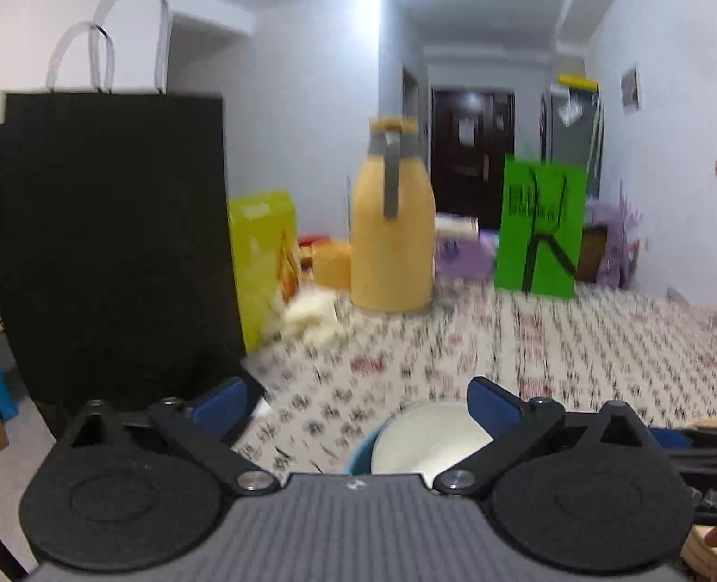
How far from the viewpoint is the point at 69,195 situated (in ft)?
0.58

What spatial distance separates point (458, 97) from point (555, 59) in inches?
64.74

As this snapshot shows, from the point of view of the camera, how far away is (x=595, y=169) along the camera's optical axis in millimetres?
2436

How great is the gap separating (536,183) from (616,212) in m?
0.84

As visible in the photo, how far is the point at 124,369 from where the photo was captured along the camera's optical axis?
9.44 inches

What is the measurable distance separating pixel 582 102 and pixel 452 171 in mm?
2385

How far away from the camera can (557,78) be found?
2.43 meters

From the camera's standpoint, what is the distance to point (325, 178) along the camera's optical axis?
2.94 metres

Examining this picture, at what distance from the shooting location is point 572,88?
2.32m

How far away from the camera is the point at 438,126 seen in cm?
441.0

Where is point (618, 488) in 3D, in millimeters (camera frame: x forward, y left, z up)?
(45, -51, -38)

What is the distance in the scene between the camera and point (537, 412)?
84 millimetres

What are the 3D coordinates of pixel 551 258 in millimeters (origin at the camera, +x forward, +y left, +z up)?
(610, -384, 66)

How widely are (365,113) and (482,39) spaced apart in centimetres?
234.2

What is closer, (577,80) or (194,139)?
(194,139)

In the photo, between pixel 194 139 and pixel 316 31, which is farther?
pixel 316 31

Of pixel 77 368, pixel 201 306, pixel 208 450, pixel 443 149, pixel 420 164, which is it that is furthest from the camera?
pixel 443 149
